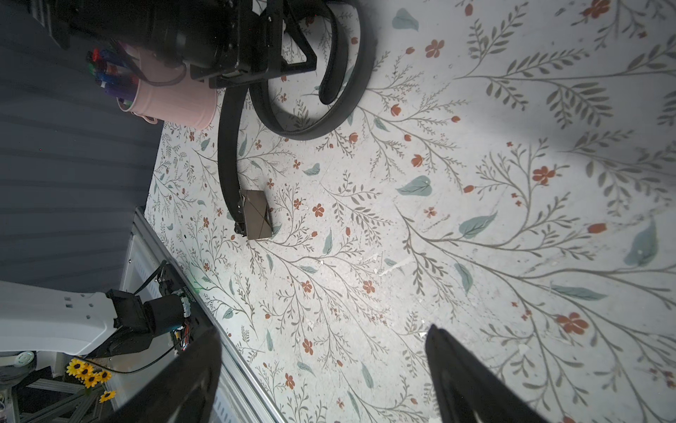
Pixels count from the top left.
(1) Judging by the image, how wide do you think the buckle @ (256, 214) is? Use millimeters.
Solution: 37 mm
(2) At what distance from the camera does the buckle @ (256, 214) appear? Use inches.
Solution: 13.3 in
